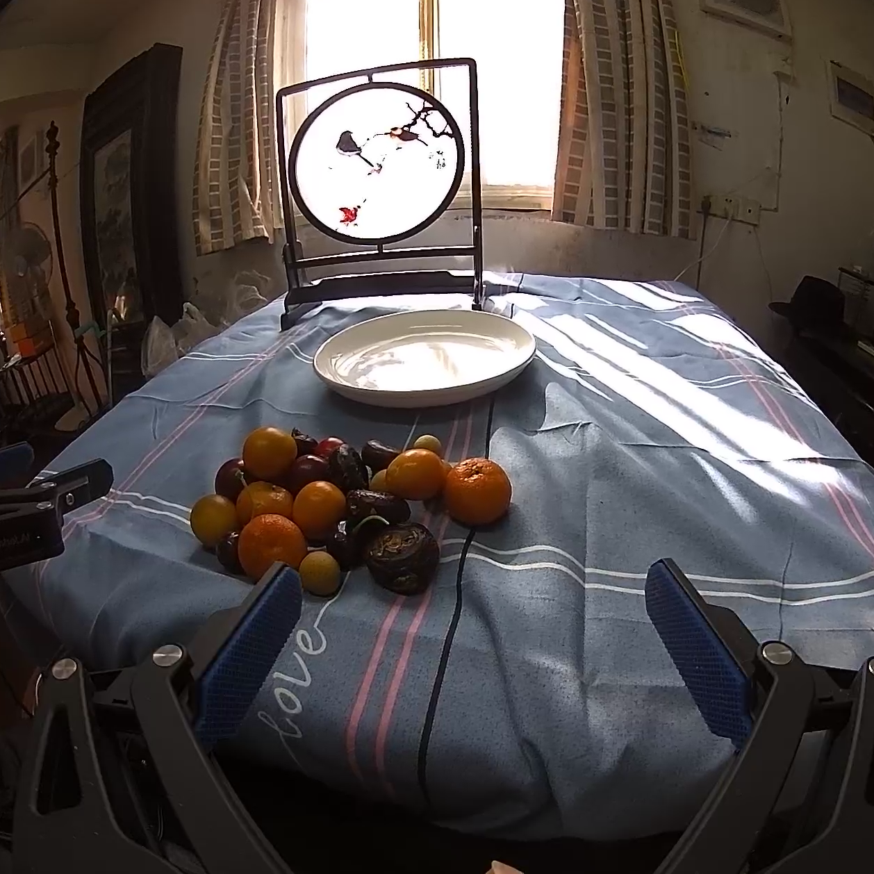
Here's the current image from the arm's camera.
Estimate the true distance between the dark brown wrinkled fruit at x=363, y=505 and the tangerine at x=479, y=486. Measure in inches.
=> About 2.9 inches.
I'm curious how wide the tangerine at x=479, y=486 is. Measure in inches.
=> About 1.7 inches.
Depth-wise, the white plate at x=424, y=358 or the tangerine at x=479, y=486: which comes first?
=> The tangerine.
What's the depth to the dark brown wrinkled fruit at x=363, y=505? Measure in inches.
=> About 10.1 inches.
